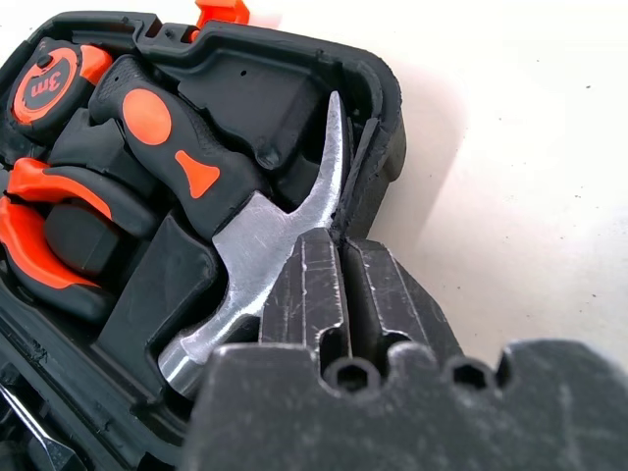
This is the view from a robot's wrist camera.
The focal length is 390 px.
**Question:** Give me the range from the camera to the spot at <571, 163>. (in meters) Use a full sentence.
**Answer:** The spot at <571, 163> has a depth from the camera of 0.11 meters.

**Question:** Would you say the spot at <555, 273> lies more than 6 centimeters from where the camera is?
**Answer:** yes

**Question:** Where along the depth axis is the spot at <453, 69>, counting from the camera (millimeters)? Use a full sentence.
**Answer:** The distance from the camera to the spot at <453, 69> is 137 millimeters.

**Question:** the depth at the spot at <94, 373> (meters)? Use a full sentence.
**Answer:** Relative to the camera, the spot at <94, 373> sits at a depth of 0.12 meters.

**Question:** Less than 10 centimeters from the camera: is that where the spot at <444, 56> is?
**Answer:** no

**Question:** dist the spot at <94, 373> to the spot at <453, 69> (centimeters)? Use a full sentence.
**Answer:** Measured point to point, the spot at <94, 373> and the spot at <453, 69> are 16 centimeters apart.

